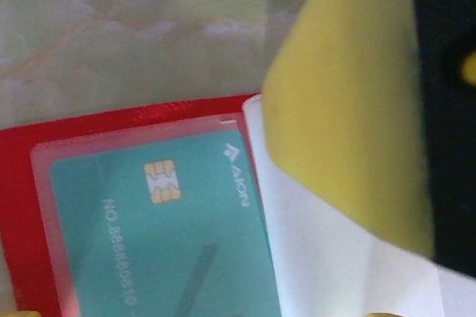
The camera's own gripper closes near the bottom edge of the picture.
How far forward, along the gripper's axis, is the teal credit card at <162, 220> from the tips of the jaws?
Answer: I'd say 1.7 cm.
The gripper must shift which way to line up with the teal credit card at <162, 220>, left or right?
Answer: Left for the teal credit card at <162, 220>.
